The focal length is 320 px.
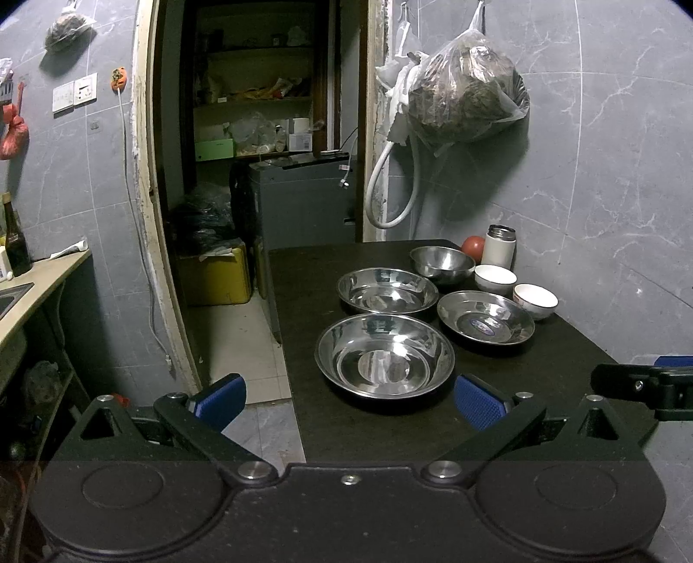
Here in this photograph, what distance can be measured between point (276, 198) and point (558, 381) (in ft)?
3.944

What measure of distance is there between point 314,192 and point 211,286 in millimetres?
946

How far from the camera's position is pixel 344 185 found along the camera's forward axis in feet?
4.140

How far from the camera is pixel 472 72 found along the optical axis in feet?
1.538

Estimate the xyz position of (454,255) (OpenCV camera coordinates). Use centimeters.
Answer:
(20.7, -8.3, 63.1)

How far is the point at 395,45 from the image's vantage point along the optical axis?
0.774 metres

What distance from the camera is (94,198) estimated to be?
28.59 inches

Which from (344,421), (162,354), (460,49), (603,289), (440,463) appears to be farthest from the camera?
(162,354)

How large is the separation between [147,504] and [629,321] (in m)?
0.572

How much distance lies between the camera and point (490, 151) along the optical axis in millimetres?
643

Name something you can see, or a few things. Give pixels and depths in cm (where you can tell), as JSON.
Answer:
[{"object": "steel bowl", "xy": [442, 261]}, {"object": "white flask", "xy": [499, 247], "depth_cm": 60.7}, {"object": "stickered steel plate", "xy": [485, 323], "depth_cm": 49.0}]

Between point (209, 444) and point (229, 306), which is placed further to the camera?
point (229, 306)

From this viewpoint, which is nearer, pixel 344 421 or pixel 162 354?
pixel 344 421

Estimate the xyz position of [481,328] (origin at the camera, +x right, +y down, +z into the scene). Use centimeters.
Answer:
(20.1, 5.0, 47.7)

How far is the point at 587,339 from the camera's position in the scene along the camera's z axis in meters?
0.446

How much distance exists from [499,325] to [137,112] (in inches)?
41.53

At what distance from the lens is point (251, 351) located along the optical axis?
5.187ft

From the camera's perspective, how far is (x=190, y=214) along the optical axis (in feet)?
5.549
